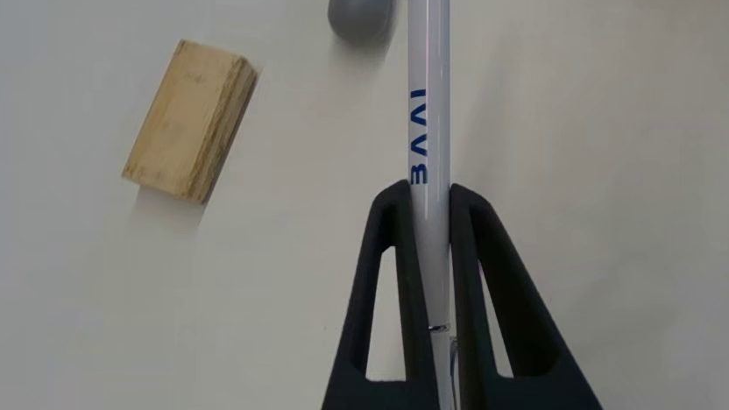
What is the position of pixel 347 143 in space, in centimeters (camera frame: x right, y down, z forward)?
(-0.7, -2.5, 23.0)

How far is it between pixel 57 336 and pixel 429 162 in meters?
0.190

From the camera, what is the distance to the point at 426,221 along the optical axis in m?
0.119

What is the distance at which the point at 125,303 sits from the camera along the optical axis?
0.760 ft

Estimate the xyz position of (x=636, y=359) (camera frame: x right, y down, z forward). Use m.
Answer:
(0.096, 0.054, 0.191)

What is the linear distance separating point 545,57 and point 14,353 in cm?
24.7

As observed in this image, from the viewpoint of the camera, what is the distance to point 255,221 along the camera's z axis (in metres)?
0.230

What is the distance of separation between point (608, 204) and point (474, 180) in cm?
5.0

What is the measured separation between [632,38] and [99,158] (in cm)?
22.6

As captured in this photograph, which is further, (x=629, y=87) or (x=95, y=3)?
(x=95, y=3)

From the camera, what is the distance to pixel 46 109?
0.261 metres

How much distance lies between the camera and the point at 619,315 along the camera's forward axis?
19.6 cm

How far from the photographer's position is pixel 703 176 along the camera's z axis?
201 millimetres

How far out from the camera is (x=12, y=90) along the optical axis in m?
0.267

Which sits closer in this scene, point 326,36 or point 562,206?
point 562,206

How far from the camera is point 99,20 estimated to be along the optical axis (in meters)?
0.267

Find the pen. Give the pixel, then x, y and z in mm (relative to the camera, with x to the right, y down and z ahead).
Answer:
(428, 63), at (14, -31, 124)

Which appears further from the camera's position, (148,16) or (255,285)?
(148,16)
